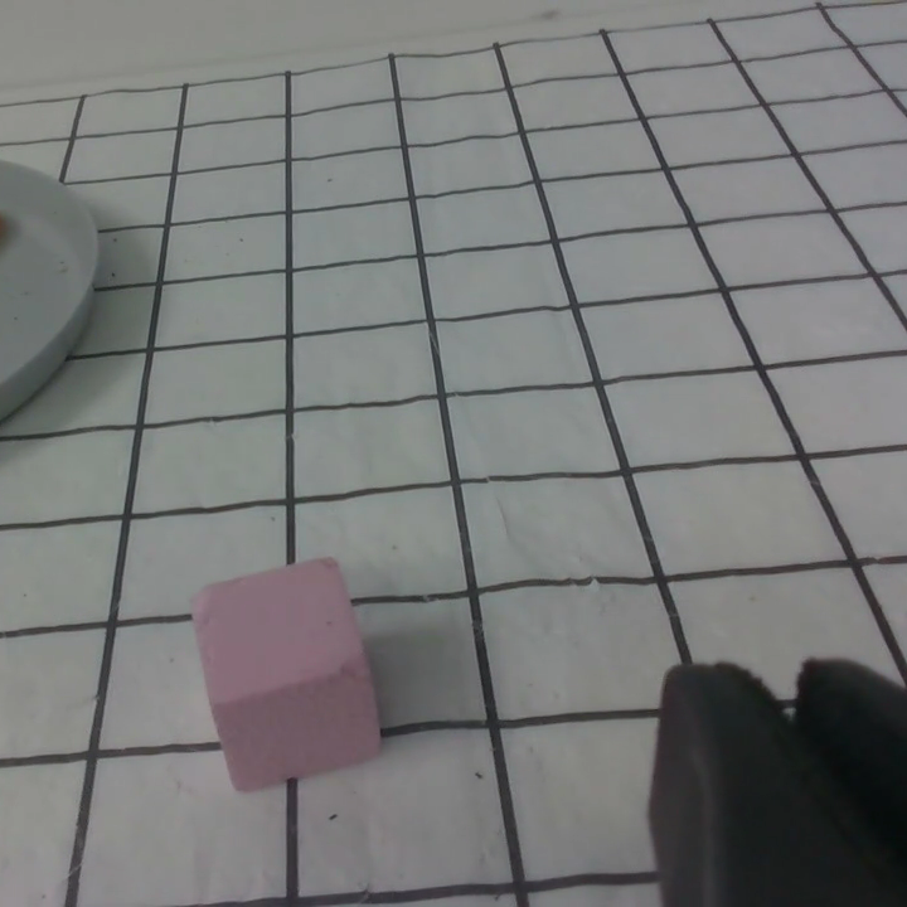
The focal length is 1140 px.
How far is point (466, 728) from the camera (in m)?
0.27
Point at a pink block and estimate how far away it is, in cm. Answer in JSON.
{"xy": [286, 668], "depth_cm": 24.4}
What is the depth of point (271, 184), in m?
0.46
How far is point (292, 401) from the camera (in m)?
0.36
